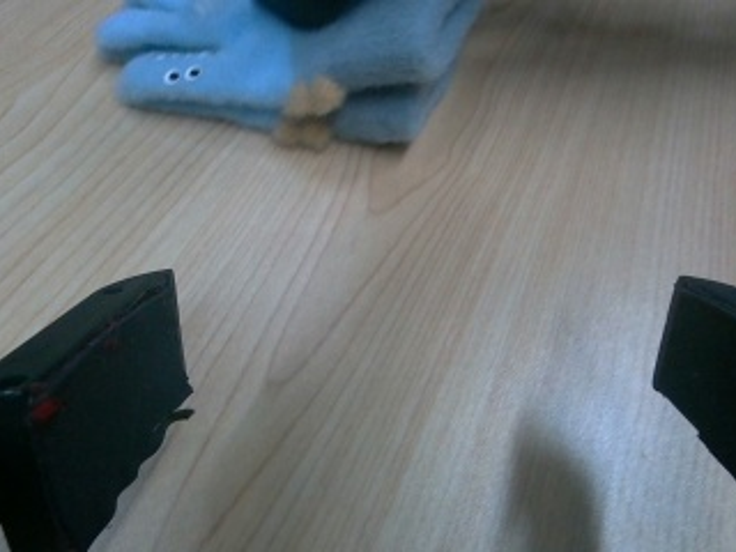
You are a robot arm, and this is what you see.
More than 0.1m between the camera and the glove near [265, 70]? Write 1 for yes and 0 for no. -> 1
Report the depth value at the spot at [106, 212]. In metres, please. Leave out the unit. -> 0.144
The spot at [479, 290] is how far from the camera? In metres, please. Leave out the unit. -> 0.133
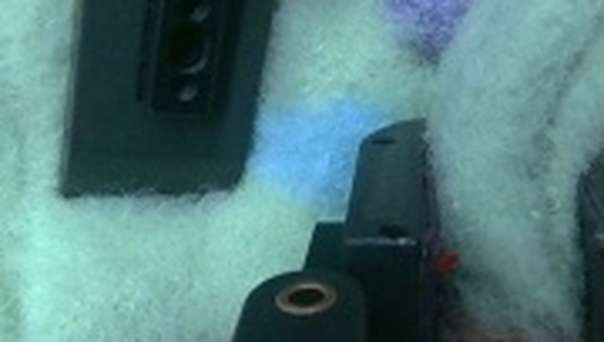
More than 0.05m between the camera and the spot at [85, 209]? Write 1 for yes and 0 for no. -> 1
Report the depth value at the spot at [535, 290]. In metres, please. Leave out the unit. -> 0.075
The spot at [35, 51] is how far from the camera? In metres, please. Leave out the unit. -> 0.121
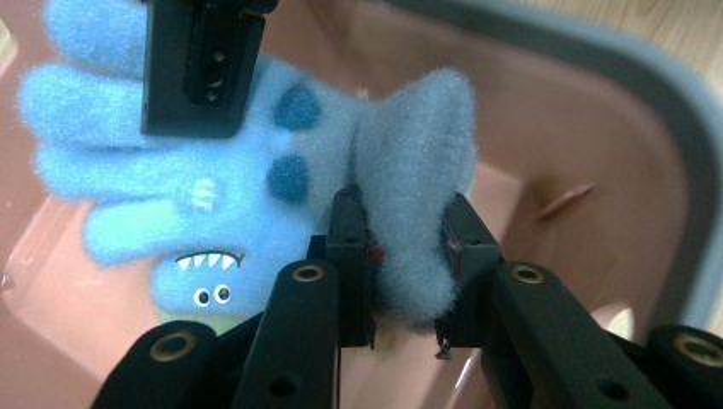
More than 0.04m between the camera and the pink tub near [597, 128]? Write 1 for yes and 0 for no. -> 1
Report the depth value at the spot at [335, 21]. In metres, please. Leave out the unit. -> 0.134
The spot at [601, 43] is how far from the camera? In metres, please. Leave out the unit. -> 0.089
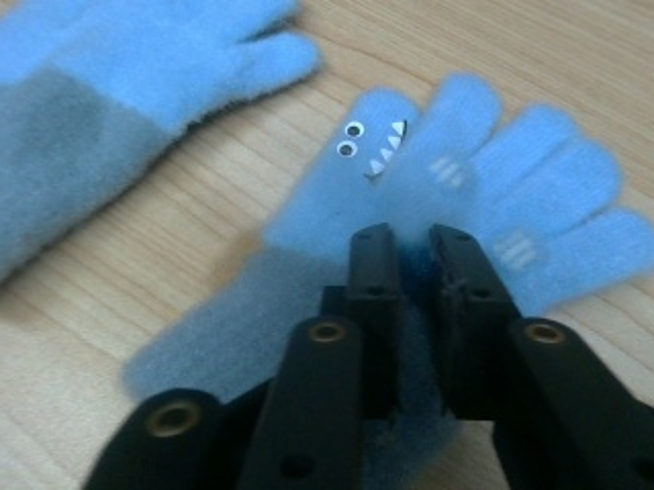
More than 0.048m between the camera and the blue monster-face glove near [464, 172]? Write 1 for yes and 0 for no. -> 1
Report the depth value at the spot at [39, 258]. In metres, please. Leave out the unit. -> 0.118
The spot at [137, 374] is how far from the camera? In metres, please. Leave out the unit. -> 0.107
